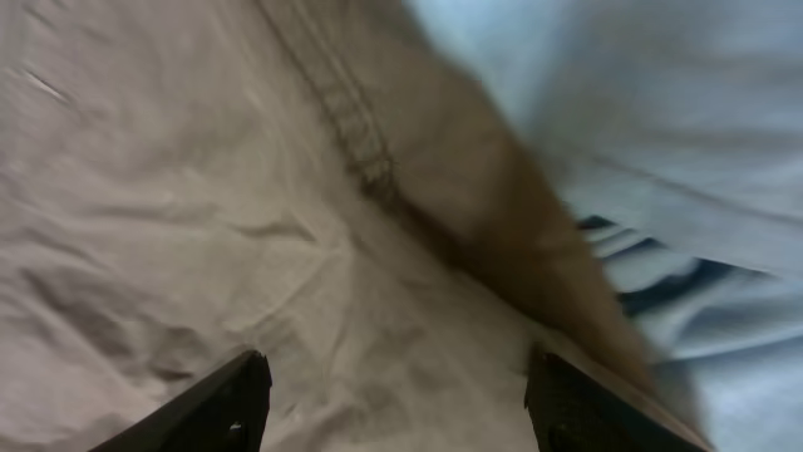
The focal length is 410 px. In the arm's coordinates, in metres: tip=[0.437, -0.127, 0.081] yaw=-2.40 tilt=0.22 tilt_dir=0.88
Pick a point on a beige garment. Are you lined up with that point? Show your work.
Beige garment: at (198, 245)
Where the gripper would land: (444, 215)
Error right in the picture ≈ -0.129 m
Error up in the picture ≈ -0.033 m
Picture right, in the arm's axes = (cos(yaw), sin(yaw)) = (cos(-2.40), sin(-2.40)) = (-0.737, -0.675)
Picture up, in the arm's axes = (-sin(yaw), cos(yaw)) = (0.675, -0.737)
Move = error right * picture right + error up * picture up = -0.129 * (-0.737, -0.675) + (-0.033) * (0.675, -0.737) = (0.073, 0.111) m
New position = tip + move = (0.437, -0.127) + (0.073, 0.111) = (0.510, -0.016) m
Distance to move = sqrt(0.073^2 + 0.111^2) = 0.133 m
Lined up (within 0.02 m)? 0.133 >= 0.02, so no
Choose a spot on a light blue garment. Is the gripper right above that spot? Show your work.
Light blue garment: at (645, 88)
Where the gripper would land: (444, 215)
Error right in the picture ≈ 0.054 m
Error up in the picture ≈ 0.059 m
Picture right, in the arm's axes = (cos(yaw), sin(yaw)) = (cos(-2.40), sin(-2.40)) = (-0.737, -0.675)
Picture up, in the arm's axes = (-sin(yaw), cos(yaw)) = (0.675, -0.737)
Move = error right * picture right + error up * picture up = 0.054 * (-0.737, -0.675) + 0.059 * (0.675, -0.737) = (0.000, -0.080) m
New position = tip + move = (0.437, -0.127) + (0.000, -0.080) = (0.437, -0.207) m
Distance to move = sqrt(0.000^2 + (-0.080)^2) = 0.080 m
Lined up (within 0.02 m)? 0.080 >= 0.02, so no
